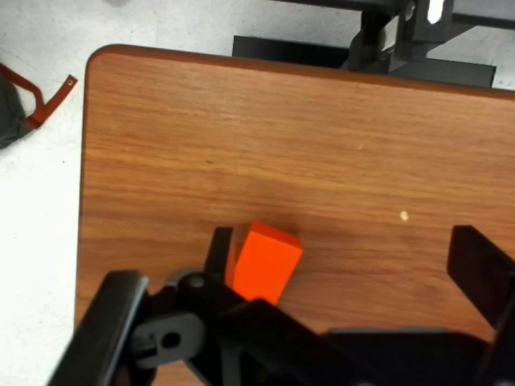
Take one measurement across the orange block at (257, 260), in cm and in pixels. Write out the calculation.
Physical size ≈ 3.0 cm
Endpoints: (240, 252), (289, 277)
Size in pixels = √((289 − 240)² + (277 − 252)²) = 55 px
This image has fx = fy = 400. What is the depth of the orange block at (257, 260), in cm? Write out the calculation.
Depth = focal length × physical size ÷ size in pixels = 400 × 3.0 ÷ 55 = 21.8 cm
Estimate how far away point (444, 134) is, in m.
0.23
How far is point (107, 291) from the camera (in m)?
0.11
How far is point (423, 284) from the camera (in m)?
0.24
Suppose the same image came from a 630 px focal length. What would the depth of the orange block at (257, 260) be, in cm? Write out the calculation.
Depth = focal length × physical size ÷ size in pixels = 630 × 3.0 ÷ 55 = 34.4 cm
